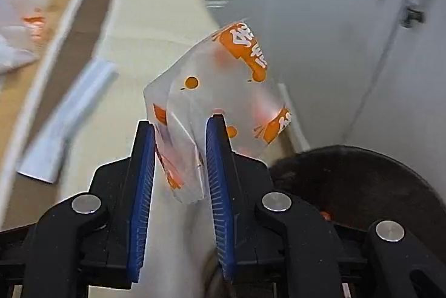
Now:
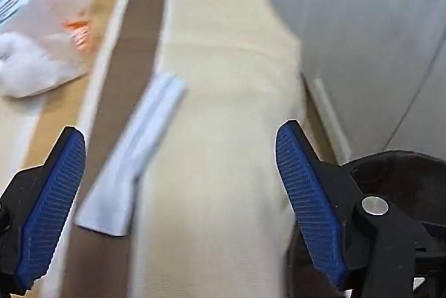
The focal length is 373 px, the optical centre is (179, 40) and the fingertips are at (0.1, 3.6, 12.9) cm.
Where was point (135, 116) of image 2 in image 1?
[70, 92]
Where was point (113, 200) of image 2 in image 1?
[46, 154]
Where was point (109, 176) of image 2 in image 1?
[45, 136]
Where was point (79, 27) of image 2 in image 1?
[35, 21]
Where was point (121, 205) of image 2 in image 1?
[52, 158]
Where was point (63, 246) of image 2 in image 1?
[6, 188]
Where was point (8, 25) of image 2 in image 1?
out of view
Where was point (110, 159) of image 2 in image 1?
[48, 123]
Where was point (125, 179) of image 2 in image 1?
[57, 139]
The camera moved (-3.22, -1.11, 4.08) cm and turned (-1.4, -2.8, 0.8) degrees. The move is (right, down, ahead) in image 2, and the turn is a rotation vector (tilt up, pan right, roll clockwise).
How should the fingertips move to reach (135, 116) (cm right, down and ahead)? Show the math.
In image 1: (70, 92)
Lens distortion: small
With the camera's turn undone = (70, 92) rotated by (1.4, 2.8, -0.8) degrees = (90, 83)
Parallax in x = 90 - 135 = -45 px
Pixels from centre = 90 - 179 = -89 px
Depth = (focal length * move right - pixels from centre * move ahead) / parallax = (373 * (-3.22) - (-89) * 4.08) / (-45) = (-1201.06 - (-363.12)) / (-45) = -837.94 / (-45) = 18.6 cm
Right of the camera = (x - centre x) * depth / focal length = (135 - 179) * 18.6 / 373 = -2.2 cm
Down from the camera = (y - centre y) * depth / focal length = (116 - 40) * 18.6 / 373 = 3.8 cm
Offset = (right, down, depth) - fingertips = (-2.2, 3.8, 18.6) - (0.1, 3.6, 12.9) = (-2.3, 0.2, 5.7) cm
Would closing now pinch that exact spot? no
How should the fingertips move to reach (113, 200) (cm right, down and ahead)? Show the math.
In image 1: (46, 154)
Lens distortion: large, but it mostly cancels out here
With the camera's turn undone = (46, 154) rotated by (1.4, 2.8, -0.8) degrees = (69, 144)
Parallax in y = 144 - 200 = -56 px
Pixels from centre = 144 - 40 = 104 px
Depth = (focal length * move down - pixels from centre * move ahead) / parallax = (373 * (-1.11) - 104 * 4.08) / (-56) = (-414.03 - 424.32) / (-56) = -838.35 / (-56) = 15.0 cm
Right of the camera ≈ -2.9 cm
Down from the camera ≈ 7.0 cm
Offset = (right, down, depth) - fingertips = (-2.9, 7.0, 15.0) - (0.1, 3.6, 12.9) = (-3.0, 3.4, 2.1) cm
Would closing now pinch that exact spot? no
